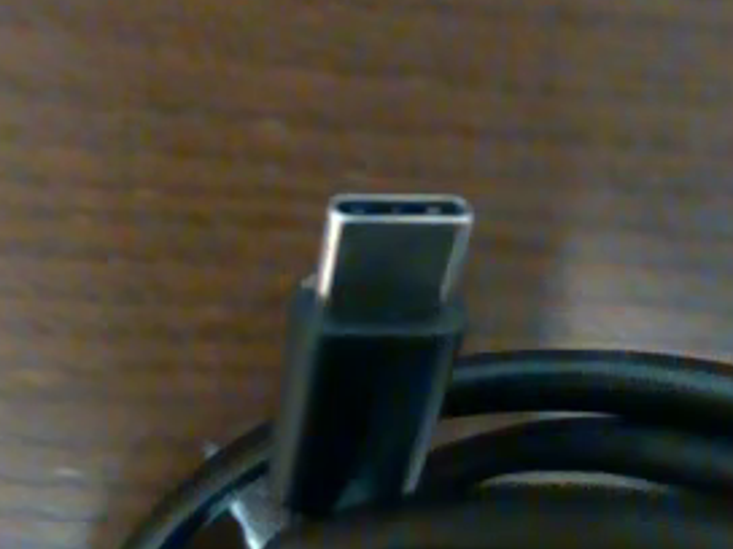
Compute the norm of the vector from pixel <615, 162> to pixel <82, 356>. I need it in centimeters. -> 5.2 cm.
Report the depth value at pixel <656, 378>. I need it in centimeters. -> 8.4 cm.
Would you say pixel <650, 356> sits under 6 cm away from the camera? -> No.
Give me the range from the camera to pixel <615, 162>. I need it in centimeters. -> 8.1 cm.
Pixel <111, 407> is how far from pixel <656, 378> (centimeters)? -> 5.1 cm.
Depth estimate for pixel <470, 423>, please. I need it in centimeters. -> 8.7 cm.
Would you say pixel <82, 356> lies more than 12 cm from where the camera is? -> No.
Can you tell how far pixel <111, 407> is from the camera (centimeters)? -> 8.2 cm.
